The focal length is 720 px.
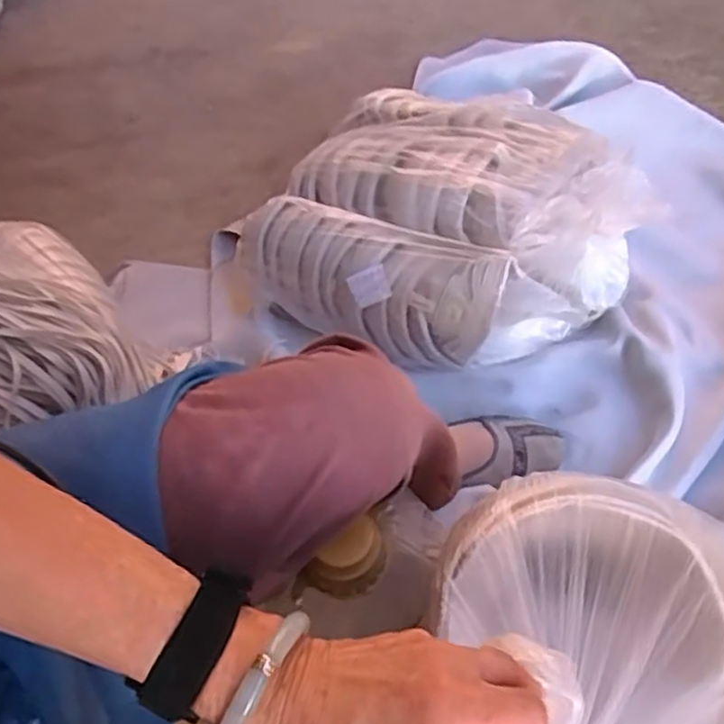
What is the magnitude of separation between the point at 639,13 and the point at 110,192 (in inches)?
42.91

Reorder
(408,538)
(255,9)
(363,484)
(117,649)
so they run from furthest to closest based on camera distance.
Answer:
(255,9) → (408,538) → (363,484) → (117,649)

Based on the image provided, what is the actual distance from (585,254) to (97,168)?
0.89 metres

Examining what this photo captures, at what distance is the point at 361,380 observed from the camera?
39.8 cm

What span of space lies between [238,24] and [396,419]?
5.273 feet

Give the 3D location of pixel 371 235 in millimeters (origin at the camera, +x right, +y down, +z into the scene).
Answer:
(11, -153, 868)

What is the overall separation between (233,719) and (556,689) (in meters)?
0.13

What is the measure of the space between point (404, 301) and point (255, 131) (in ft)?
2.07

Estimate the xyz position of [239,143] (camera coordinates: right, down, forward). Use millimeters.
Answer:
(-219, -391, 1289)

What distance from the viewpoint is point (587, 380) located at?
34.69 inches

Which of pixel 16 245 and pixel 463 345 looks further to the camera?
pixel 16 245

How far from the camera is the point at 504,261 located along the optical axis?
78.0 centimetres

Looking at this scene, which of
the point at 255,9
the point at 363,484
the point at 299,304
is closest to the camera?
the point at 363,484

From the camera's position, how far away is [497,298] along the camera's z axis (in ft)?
2.58

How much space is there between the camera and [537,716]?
0.30m

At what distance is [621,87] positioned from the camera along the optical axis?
1.22 meters

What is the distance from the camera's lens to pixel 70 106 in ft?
4.76

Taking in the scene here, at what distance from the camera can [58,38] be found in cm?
169.4

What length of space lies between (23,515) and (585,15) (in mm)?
1544

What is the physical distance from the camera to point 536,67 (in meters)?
1.28

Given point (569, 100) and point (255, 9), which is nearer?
point (569, 100)

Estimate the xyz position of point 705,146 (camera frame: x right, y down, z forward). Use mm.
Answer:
(548, -344, 1149)

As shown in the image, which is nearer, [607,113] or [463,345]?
[463,345]
